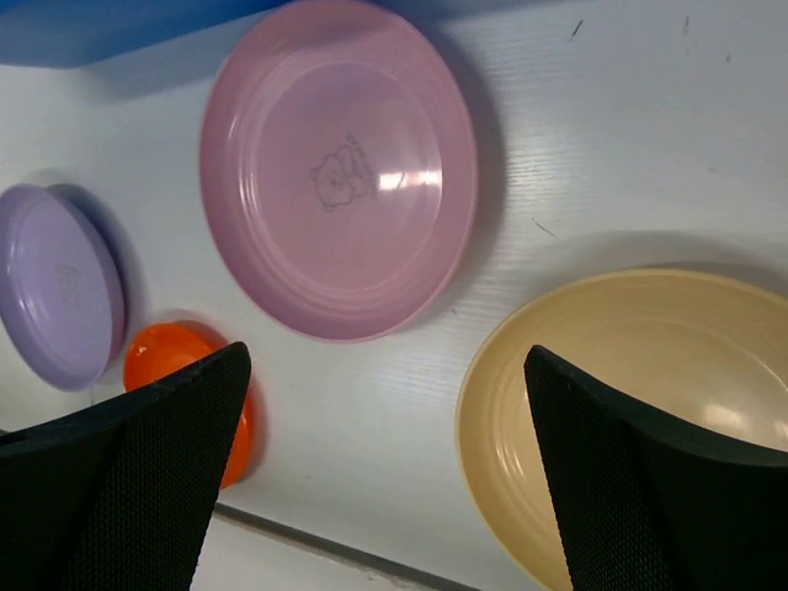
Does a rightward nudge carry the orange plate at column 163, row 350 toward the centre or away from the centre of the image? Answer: toward the centre
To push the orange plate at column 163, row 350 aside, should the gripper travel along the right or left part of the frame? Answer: left
